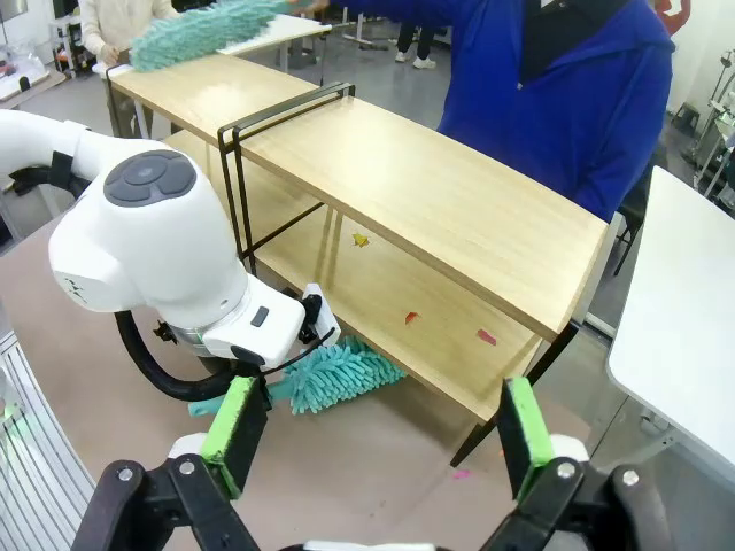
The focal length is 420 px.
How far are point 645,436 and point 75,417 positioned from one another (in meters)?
1.830

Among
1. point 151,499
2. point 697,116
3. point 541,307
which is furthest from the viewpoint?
point 697,116

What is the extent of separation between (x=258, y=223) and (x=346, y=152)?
236mm

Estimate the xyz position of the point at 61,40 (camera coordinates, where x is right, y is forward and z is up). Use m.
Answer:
(-3.011, 2.738, 2.380)

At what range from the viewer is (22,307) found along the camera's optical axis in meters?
0.648

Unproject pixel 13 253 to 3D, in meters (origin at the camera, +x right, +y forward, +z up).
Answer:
(-0.858, 0.736, 0.074)

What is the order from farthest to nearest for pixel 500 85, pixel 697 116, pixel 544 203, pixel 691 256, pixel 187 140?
pixel 697 116
pixel 691 256
pixel 187 140
pixel 500 85
pixel 544 203

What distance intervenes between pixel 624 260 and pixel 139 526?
2.508 metres

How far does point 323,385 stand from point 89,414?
39.7cm

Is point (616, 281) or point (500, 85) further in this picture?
point (616, 281)

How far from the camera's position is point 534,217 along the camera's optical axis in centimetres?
40.8

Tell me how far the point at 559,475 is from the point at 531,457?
0.040ft

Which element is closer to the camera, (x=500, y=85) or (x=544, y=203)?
(x=544, y=203)

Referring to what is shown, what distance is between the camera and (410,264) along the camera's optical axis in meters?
0.595

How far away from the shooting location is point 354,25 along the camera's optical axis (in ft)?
12.709

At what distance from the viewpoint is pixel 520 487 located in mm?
99

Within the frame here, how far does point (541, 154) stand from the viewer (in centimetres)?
65.0

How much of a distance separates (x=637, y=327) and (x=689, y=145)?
441.8 cm

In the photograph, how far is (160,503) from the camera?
82 millimetres

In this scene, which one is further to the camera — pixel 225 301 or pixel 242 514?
pixel 242 514

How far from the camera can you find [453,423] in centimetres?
60.6

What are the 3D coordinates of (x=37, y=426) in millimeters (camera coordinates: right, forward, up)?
(-554, 506, -239)

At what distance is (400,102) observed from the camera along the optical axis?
2827 mm
